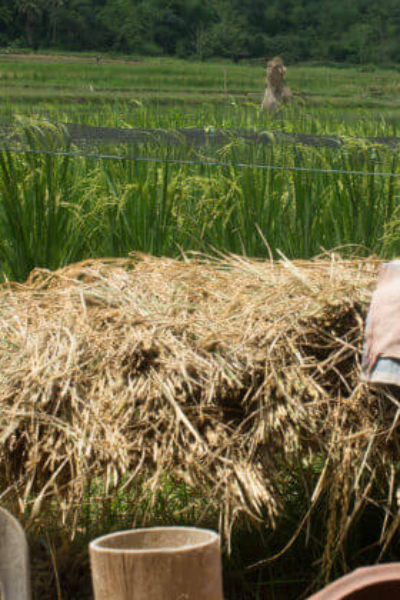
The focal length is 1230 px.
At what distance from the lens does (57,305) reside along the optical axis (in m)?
3.06

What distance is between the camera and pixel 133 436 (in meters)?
2.65

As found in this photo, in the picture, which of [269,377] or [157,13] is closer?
[269,377]

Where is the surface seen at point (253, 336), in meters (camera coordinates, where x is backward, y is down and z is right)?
(-2.78, 0.08, 0.12)

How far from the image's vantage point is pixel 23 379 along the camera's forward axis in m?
2.73

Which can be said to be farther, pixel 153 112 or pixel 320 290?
pixel 153 112

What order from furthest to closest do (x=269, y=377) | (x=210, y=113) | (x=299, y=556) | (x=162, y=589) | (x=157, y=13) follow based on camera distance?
(x=157, y=13) > (x=210, y=113) > (x=299, y=556) > (x=269, y=377) > (x=162, y=589)

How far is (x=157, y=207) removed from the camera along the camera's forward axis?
5775 millimetres

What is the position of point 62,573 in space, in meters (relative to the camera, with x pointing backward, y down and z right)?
(-3.72, 0.81, -0.41)

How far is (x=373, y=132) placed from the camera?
1067cm

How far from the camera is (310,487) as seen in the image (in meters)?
3.12

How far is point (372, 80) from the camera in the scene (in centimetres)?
2968

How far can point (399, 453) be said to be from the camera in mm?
2722

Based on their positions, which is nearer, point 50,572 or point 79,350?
point 79,350

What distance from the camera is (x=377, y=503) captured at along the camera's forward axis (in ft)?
9.05

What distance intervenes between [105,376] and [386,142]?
5.73 metres

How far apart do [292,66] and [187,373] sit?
104 ft

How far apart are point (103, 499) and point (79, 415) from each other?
22cm

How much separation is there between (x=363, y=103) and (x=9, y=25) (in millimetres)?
14991

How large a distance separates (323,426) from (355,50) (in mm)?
32696

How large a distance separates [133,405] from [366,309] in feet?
1.89

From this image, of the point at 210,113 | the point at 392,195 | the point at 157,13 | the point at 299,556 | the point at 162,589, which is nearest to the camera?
the point at 162,589

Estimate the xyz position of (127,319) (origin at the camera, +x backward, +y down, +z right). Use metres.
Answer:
(-2.90, 0.04, -0.17)
